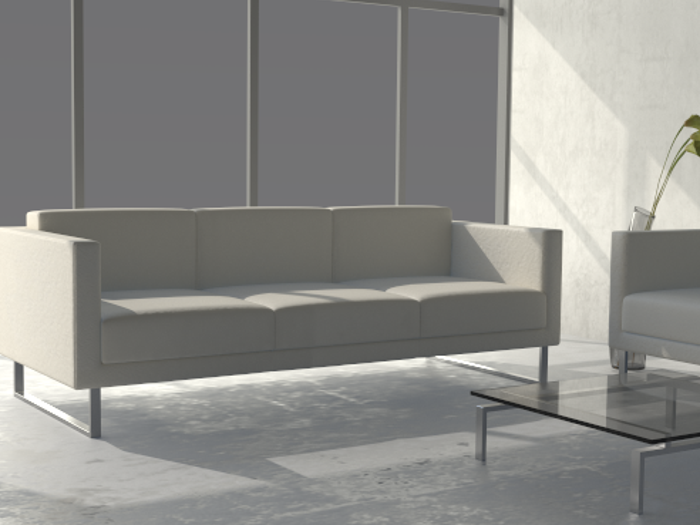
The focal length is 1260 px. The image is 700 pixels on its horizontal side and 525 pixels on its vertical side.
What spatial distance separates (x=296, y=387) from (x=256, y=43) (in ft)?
8.87

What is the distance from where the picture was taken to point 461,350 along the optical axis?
451cm

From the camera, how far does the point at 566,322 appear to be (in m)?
6.14

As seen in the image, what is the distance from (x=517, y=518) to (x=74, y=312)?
151 cm

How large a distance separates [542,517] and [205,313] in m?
1.40

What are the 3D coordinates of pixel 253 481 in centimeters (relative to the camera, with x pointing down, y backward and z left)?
(57, -333, 25)

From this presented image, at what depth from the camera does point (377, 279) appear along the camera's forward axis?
4.90 m

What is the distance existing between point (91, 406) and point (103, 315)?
274mm

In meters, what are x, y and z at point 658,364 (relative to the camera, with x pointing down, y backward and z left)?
(0.43, -5.23, -1.30)

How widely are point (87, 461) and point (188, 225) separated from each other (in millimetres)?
1240

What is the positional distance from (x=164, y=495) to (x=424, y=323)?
1456 millimetres

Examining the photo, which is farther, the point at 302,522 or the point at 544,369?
the point at 544,369

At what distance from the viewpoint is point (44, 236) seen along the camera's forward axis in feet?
13.1

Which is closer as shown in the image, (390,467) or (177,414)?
(390,467)

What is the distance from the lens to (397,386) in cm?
471

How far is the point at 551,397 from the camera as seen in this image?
11.5ft

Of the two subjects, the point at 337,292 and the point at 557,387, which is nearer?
the point at 557,387

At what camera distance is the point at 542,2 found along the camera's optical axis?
6.21 m

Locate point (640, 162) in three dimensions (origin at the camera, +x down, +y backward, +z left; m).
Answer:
(-0.45, -5.66, -1.32)

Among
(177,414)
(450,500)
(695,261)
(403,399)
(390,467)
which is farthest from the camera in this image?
(695,261)

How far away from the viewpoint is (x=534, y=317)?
4.65 meters

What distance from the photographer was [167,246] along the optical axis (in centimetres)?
453

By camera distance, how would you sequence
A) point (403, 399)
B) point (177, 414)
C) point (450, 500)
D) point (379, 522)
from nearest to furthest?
1. point (379, 522)
2. point (450, 500)
3. point (177, 414)
4. point (403, 399)
